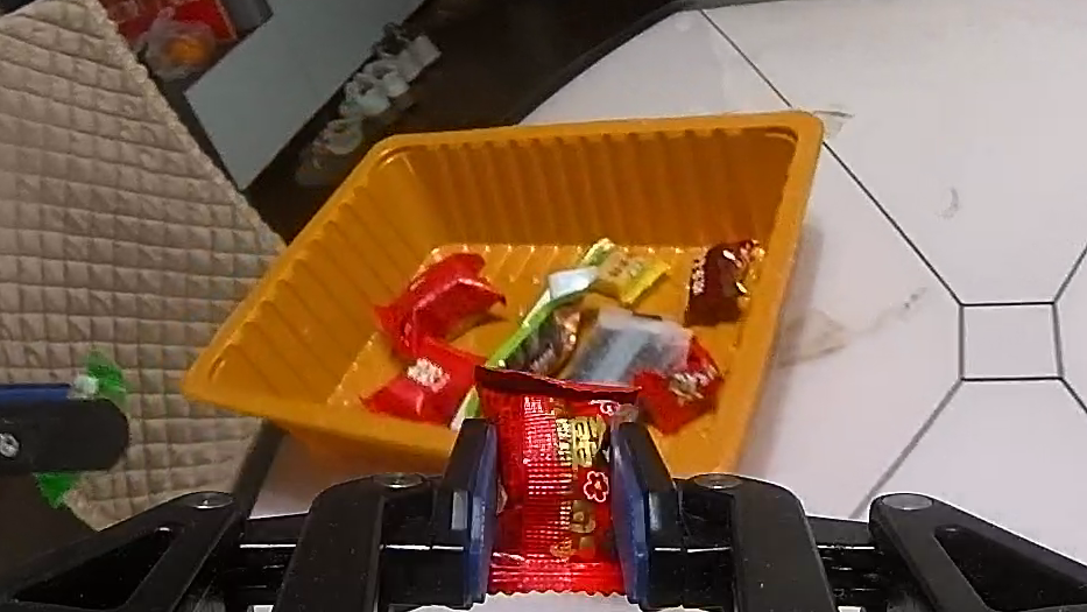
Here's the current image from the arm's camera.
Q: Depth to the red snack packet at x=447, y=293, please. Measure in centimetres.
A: 45.0 centimetres
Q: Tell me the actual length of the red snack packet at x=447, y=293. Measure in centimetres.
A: 6.0 centimetres
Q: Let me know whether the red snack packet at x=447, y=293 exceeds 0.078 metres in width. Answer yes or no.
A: no
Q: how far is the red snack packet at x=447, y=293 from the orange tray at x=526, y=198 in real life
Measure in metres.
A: 0.078 metres
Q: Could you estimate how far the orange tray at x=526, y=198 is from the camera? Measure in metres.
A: 0.496 metres
